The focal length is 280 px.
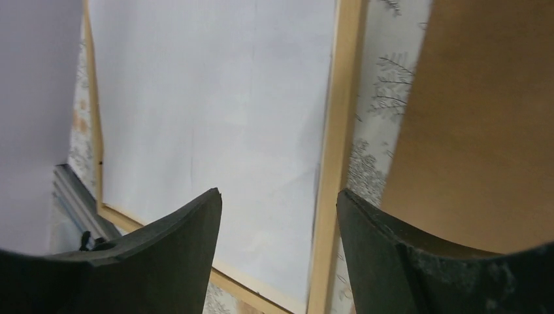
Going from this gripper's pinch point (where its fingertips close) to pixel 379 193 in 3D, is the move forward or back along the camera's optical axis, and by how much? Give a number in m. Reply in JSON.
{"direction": "forward", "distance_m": 0.062}

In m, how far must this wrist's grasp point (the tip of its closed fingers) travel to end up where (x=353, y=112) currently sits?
0.100

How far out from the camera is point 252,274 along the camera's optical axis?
0.961ft

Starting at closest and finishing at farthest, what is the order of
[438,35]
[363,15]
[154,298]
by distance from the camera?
[154,298] → [438,35] → [363,15]

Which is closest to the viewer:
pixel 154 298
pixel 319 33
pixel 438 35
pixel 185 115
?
pixel 154 298

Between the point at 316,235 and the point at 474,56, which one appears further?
the point at 316,235

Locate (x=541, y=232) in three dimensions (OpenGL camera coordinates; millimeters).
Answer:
(149, -41, -160)

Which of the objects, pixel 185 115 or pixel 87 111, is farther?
pixel 87 111

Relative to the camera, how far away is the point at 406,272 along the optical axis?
6.8 cm

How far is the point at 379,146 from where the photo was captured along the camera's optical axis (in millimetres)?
207

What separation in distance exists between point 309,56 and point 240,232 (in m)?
0.187

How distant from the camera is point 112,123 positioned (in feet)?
1.386

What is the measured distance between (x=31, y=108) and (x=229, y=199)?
45.8 centimetres

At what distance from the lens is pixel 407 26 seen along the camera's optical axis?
185 millimetres

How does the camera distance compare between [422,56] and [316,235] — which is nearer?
[422,56]

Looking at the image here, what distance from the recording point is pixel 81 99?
0.476 metres

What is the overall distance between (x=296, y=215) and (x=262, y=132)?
0.083m

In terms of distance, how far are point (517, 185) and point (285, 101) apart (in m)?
0.171

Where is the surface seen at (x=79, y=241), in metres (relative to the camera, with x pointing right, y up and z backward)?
(-0.400, -0.163, -0.559)

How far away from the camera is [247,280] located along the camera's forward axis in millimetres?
296

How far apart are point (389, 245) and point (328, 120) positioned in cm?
15.4

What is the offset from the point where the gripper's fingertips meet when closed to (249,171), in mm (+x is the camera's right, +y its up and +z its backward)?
(-29, 7, -132)

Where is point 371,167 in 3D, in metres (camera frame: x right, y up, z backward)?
(0.069, -0.006, -0.212)

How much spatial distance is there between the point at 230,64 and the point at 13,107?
1.507ft

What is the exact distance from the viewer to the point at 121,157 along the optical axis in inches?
16.56

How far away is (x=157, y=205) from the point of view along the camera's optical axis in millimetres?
385

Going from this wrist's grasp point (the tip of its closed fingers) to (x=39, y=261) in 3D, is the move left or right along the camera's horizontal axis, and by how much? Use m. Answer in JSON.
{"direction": "left", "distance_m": 0.035}
